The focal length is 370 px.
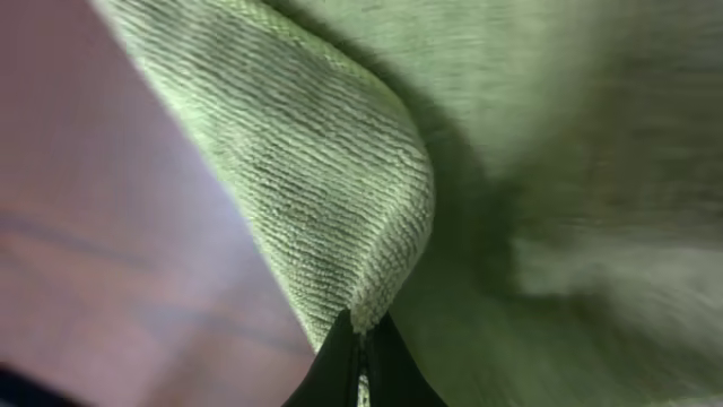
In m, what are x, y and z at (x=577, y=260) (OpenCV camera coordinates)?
(0.065, 0.017, 0.107)

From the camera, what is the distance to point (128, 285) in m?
0.177

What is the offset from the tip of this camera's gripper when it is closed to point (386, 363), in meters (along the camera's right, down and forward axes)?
(0.005, -0.006, -0.030)

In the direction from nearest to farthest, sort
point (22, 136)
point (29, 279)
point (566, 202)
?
point (566, 202), point (22, 136), point (29, 279)

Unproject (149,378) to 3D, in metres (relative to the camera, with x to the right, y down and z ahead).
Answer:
(-0.128, 0.108, 0.223)

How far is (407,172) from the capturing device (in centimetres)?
9.9

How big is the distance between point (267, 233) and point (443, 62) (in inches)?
2.73

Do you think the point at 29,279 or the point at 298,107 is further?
the point at 29,279

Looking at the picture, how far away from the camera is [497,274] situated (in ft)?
0.386

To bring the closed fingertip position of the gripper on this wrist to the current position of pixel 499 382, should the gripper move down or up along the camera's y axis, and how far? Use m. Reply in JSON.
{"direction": "down", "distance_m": 0.028}

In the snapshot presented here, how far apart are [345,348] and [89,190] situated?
0.138m

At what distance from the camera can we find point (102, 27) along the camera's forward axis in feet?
0.365

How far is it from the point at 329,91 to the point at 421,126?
0.089 feet

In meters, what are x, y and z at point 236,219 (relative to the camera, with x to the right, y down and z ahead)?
(-0.046, 0.007, 0.139)

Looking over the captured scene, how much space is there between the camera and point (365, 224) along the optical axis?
0.104 meters

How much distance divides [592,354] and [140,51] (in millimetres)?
166

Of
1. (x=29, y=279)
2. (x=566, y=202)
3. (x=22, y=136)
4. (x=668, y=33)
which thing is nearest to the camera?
(x=668, y=33)

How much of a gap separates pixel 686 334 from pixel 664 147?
59mm

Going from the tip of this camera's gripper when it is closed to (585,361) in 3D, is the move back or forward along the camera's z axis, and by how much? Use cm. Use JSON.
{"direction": "forward", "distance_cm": 2.3}

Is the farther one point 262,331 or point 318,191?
point 262,331

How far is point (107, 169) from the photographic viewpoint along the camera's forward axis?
0.463 ft

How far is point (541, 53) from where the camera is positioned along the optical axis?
0.087 meters

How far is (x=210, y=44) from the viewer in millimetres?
98

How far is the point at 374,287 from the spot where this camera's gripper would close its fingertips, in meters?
0.014

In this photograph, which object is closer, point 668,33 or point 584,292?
point 668,33

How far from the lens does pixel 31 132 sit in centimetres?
14.1

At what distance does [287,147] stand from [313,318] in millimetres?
54
